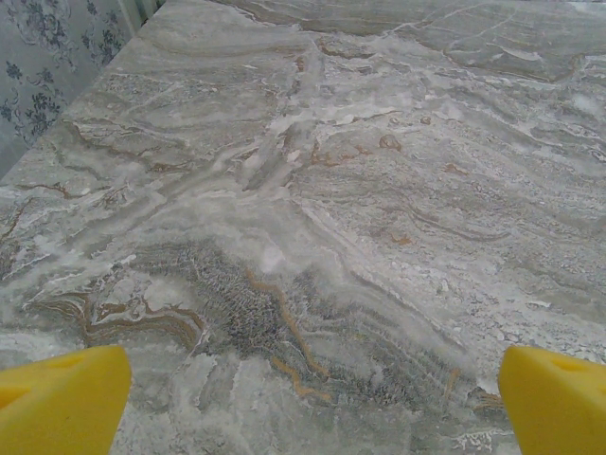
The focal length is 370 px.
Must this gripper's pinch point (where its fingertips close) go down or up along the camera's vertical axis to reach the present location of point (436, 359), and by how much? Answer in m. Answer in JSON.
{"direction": "down", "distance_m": 0.019}

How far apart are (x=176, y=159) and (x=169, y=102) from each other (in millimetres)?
65

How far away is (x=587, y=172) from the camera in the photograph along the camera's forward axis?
21.1 cm

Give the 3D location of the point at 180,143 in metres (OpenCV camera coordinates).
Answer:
(-0.084, -0.055, 0.243)

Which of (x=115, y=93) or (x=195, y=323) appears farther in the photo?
(x=115, y=93)

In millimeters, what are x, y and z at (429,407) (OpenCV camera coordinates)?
(47, 69, 141)

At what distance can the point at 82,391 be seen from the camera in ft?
0.252

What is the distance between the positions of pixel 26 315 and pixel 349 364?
0.497ft

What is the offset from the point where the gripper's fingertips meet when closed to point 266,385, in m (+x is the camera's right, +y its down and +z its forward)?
(-0.018, 0.028, 0.056)

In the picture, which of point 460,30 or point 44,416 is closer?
point 44,416

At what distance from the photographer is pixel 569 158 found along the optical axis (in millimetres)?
219

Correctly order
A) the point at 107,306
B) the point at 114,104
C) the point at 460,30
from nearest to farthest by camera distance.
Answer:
the point at 107,306 < the point at 114,104 < the point at 460,30

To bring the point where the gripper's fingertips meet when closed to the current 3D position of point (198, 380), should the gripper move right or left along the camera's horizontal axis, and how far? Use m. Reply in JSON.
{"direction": "left", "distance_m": 0.046}

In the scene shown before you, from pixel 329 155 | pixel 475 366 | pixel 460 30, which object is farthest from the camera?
pixel 460 30

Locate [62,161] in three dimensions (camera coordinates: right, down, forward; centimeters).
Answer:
(-15.9, -4.3, 23.8)

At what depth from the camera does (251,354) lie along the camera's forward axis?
0.157 m

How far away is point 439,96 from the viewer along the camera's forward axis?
0.858 ft

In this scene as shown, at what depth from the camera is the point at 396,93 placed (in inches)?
10.45

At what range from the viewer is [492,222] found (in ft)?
0.633

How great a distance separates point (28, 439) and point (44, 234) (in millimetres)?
173

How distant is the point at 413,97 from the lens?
262 mm

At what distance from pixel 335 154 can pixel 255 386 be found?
0.463 ft

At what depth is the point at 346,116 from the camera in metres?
0.252

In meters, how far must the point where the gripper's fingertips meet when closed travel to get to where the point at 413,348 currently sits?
0.077

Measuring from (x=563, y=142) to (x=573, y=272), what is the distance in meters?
0.097

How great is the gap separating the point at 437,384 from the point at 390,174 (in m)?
0.117

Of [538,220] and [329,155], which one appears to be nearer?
[538,220]
